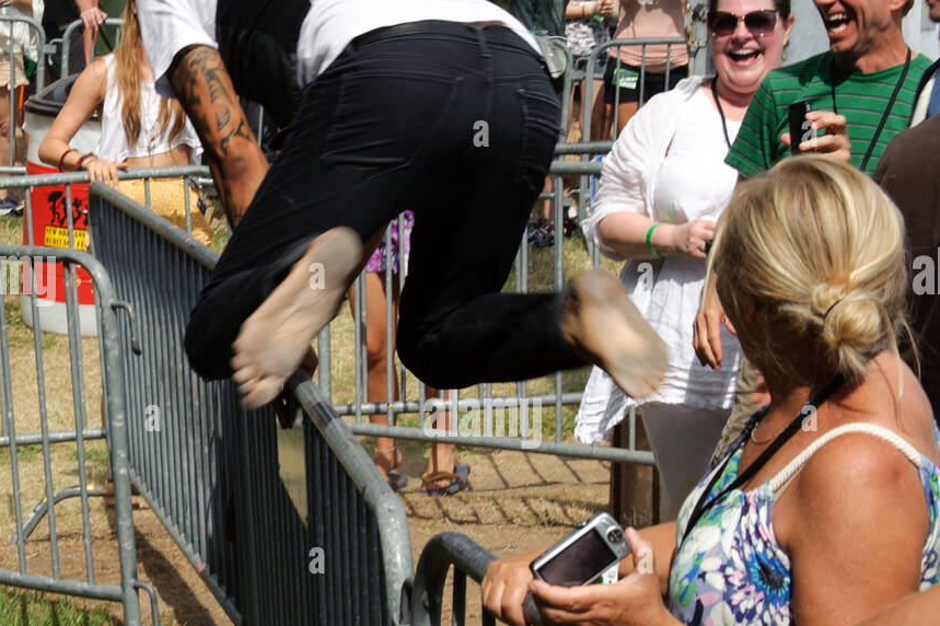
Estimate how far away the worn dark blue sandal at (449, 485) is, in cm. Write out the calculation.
Edge pixels: (419, 491), (470, 467)
True size ≈ 23.9 cm
Apparent size = √((470 − 419)² + (491 − 467)²) = 56 px
Focal length ≈ 1750 px
Depth = focal length × true size / apparent size = 1750 × 23.9 / 56 = 746.9 cm
